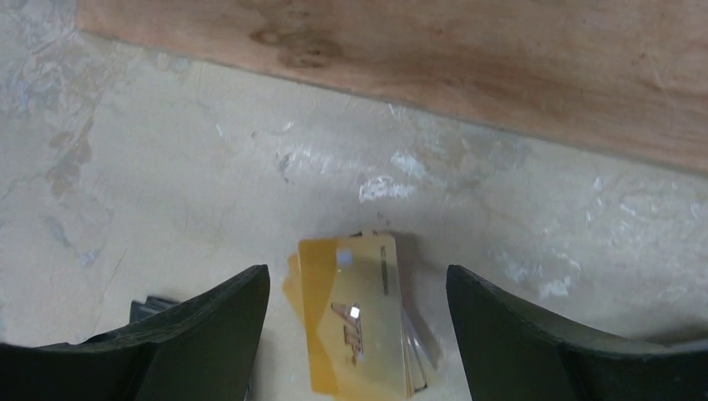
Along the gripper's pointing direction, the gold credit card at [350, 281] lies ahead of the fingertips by 2 cm.
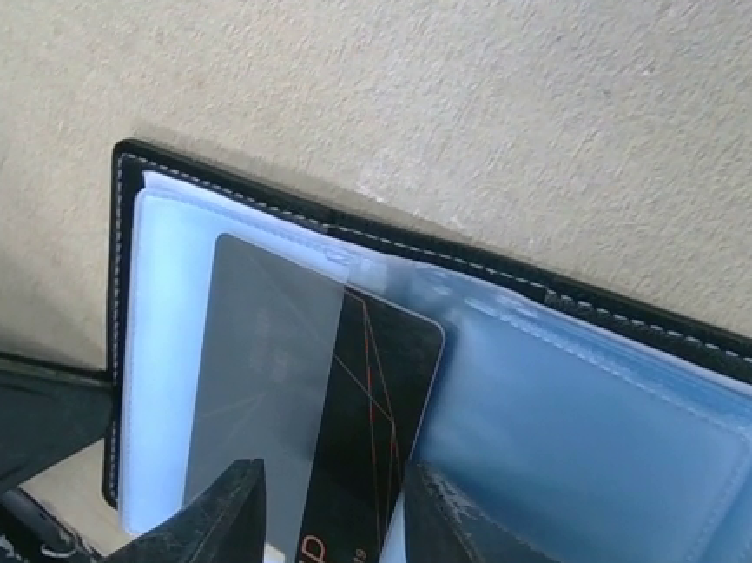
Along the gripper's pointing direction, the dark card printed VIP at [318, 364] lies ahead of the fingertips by 2 cm.
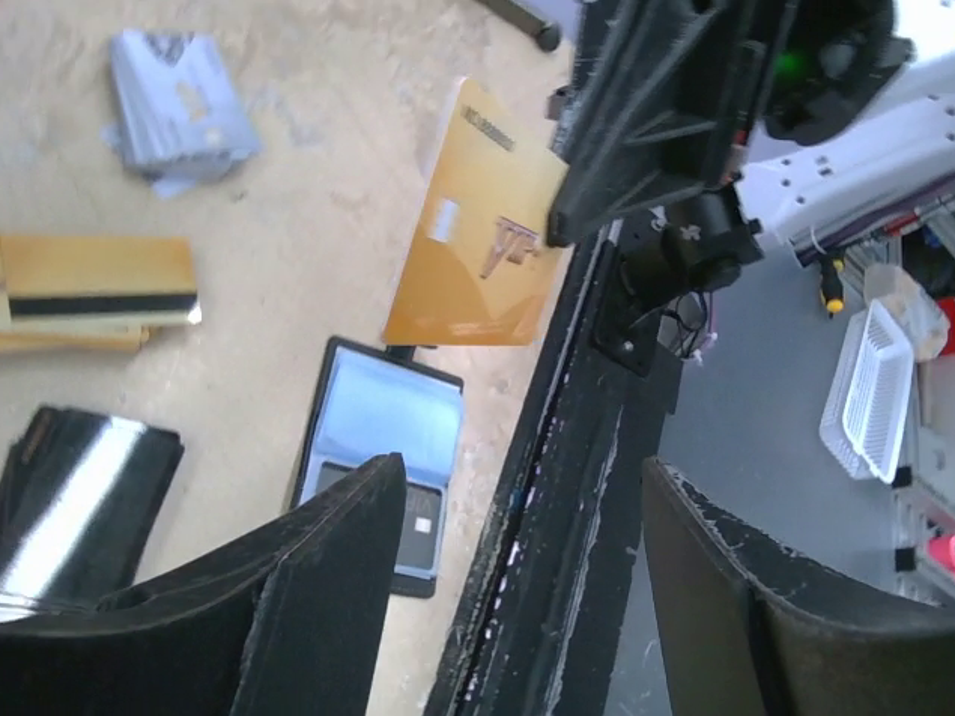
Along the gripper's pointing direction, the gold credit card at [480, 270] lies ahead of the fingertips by 5 cm.
